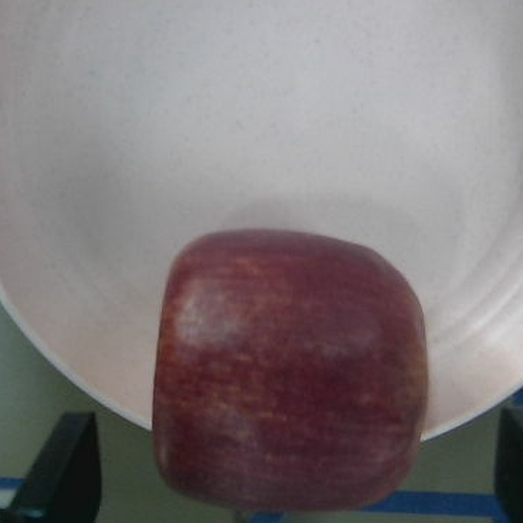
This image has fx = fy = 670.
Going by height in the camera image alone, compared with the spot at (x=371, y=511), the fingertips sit higher.
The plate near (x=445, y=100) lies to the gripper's right.
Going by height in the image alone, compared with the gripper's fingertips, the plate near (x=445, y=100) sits higher.
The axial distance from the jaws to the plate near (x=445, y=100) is 5.7 cm.
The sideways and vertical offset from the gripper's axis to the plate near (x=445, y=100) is 4.6 cm to the right and 7.9 cm up.
